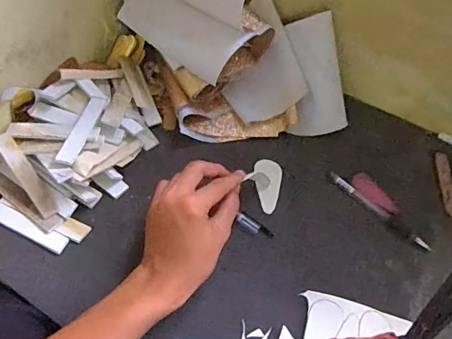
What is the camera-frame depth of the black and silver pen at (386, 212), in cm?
49.8
